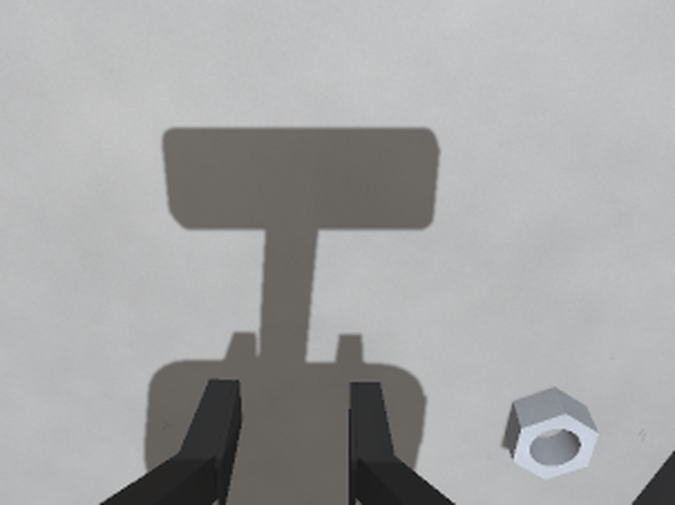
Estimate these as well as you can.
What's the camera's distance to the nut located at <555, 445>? 22.6 centimetres
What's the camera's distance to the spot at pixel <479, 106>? 17.7 centimetres
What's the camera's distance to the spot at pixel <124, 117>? 18.1 centimetres
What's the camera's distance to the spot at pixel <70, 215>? 19.5 centimetres
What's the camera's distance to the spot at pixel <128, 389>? 22.5 centimetres
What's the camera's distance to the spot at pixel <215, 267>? 20.2 centimetres
